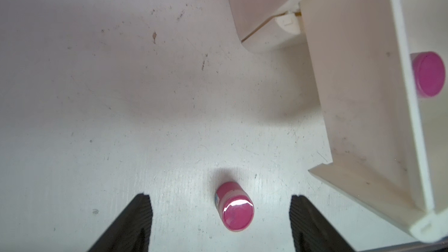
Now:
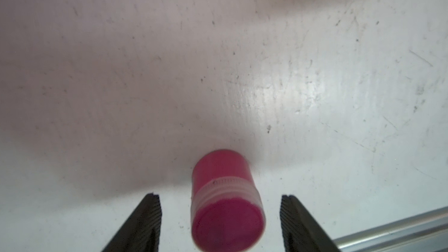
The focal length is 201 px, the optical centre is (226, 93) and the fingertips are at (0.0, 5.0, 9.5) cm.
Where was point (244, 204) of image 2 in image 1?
[246, 203]
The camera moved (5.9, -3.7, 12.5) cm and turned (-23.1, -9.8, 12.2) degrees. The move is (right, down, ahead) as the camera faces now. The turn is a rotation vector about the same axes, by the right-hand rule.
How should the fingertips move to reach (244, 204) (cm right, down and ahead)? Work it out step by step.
In image 1: (246, 203)
Lens distortion: small, but non-square pixels can throw off triangulation
Depth by eye: about 8.5 cm
Right of the camera: about 0.8 cm
Down from the camera: about 4.4 cm
Offset = (right, down, depth) - fingertips = (0.8, 4.4, 8.5) - (0.0, 5.0, 9.5) = (0.8, -0.6, -1.0) cm
If I closed now, would that point be between the fingertips? maybe
